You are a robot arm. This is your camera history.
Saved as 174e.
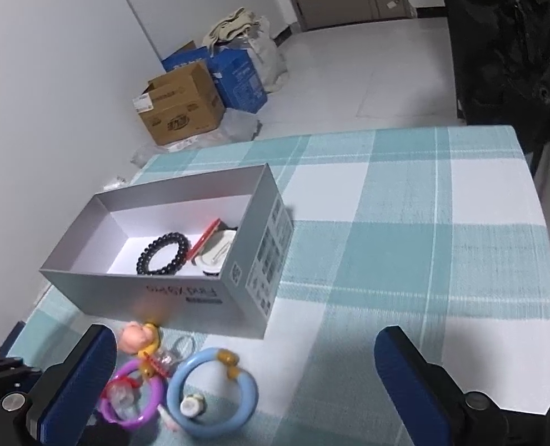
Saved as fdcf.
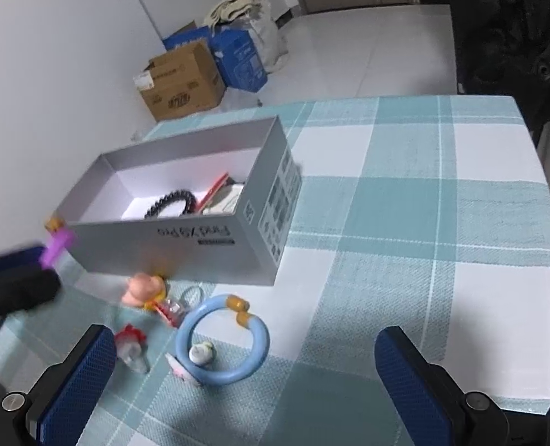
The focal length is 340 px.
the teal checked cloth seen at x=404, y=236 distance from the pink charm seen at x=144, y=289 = 170 millimeters
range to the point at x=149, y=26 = 1175 millimeters
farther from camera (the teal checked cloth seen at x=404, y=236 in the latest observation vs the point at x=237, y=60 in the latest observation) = The point at x=237, y=60 in the latest observation
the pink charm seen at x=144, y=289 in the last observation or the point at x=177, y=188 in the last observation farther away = The point at x=177, y=188 in the last observation
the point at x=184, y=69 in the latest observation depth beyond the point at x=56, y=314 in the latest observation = 812 millimeters
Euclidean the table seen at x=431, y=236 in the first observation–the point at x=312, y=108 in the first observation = 1212 millimeters
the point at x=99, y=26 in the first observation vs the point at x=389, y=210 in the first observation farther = The point at x=99, y=26 in the first observation
